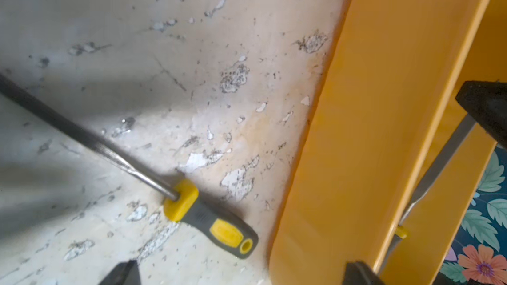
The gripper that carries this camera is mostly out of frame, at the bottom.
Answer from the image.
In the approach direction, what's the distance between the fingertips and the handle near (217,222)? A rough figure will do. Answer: approx. 0.04 m
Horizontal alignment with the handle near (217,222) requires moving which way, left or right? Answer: left
